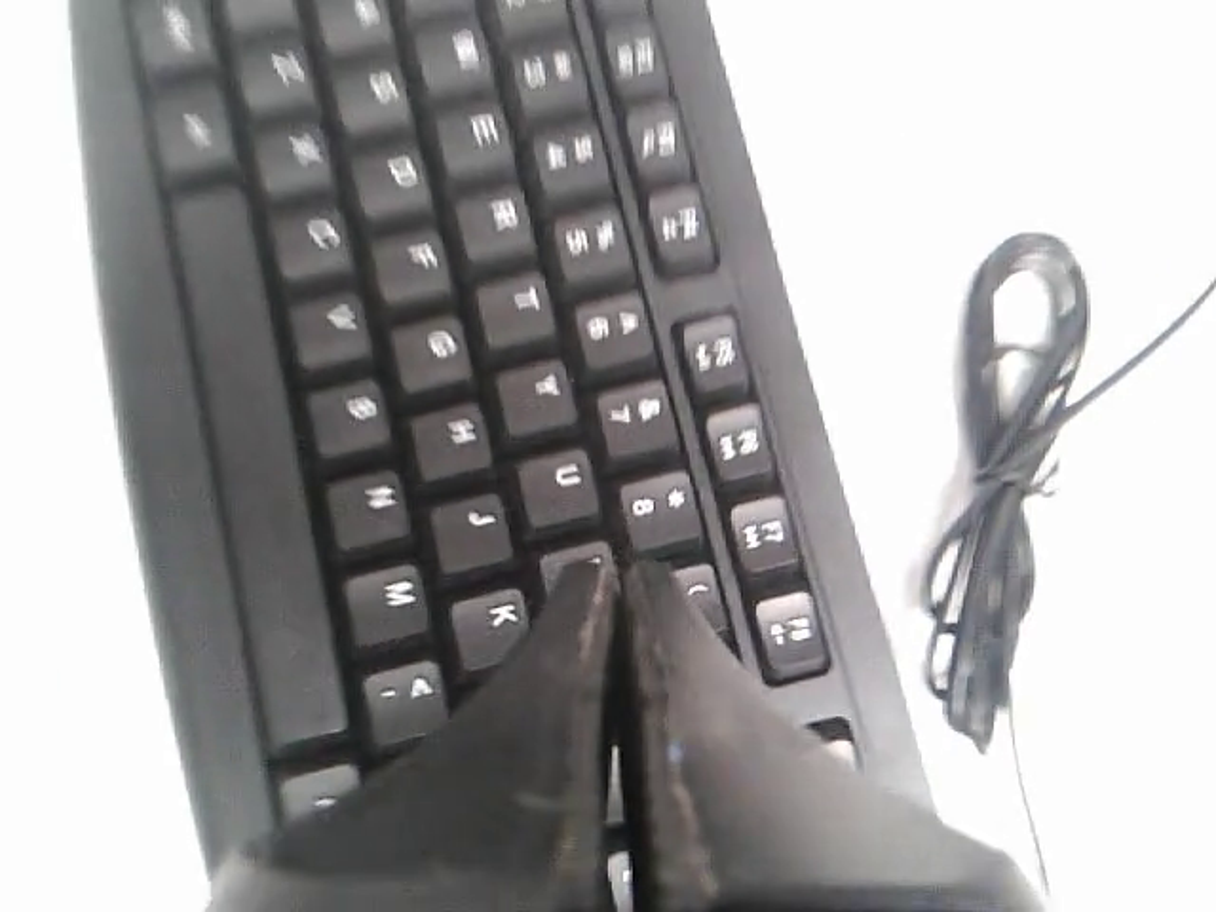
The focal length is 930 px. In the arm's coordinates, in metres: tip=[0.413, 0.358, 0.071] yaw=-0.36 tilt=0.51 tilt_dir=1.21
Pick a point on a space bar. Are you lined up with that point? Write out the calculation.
Space bar: at (289, 631)
Where the gripper would land: (605, 642)
Gap right in the image: about -0.062 m
Gap up in the image: about 0.000 m
Image right, in the arm's axes = (cos(yaw), sin(yaw)) = (cos(-0.36), sin(-0.36)) = (0.936, -0.352)
Image up, in the arm's axes = (-sin(yaw), cos(yaw)) = (0.352, 0.936)
Move = gap right * image right + gap up * image up = -0.062 * (0.936, -0.352) + 0.000 * (0.352, 0.936) = (-0.058, 0.022) m
Goal = tip + move = (0.413, 0.358) + (-0.058, 0.022) = (0.355, 0.380) m
Distance to move = sqrt((-0.058)^2 + 0.022^2) = 0.062 m
Lined up (within 0.02 m)? 0.062 >= 0.02, so no
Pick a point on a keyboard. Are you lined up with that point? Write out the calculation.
Keyboard: at (449, 318)
Where the gripper would land: (605, 642)
Gap right in the image: about -0.034 m
Gap up in the image: about 0.064 m
Image right, in the arm's axes = (cos(yaw), sin(yaw)) = (cos(-0.36), sin(-0.36)) = (0.936, -0.352)
Image up, in the arm's axes = (-sin(yaw), cos(yaw)) = (0.352, 0.936)
Move = gap right * image right + gap up * image up = -0.034 * (0.936, -0.352) + 0.064 * (0.352, 0.936) = (-0.009, 0.072) m
Goal = tip + move = (0.413, 0.358) + (-0.009, 0.072) = (0.404, 0.430) m
Distance to move = sqrt((-0.009)^2 + 0.072^2) = 0.073 m
Lined up (within 0.02 m)? 0.073 >= 0.02, so no
